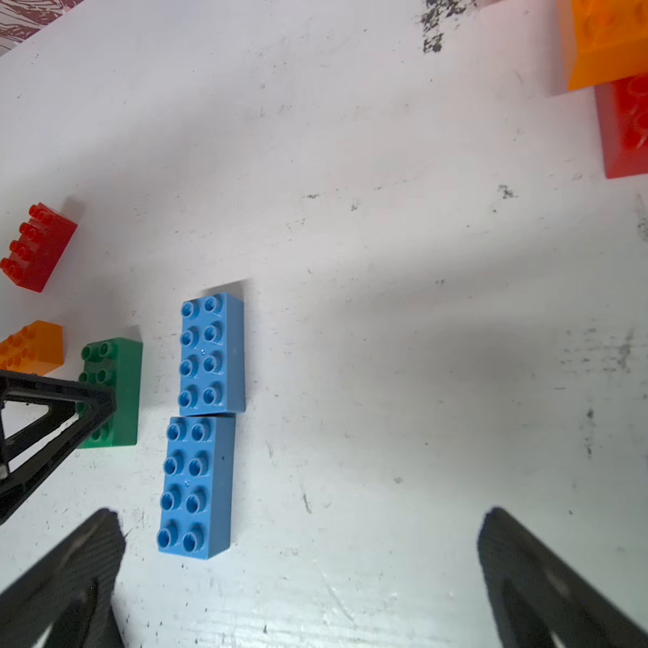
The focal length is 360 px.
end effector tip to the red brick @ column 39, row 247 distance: 0.31 meters
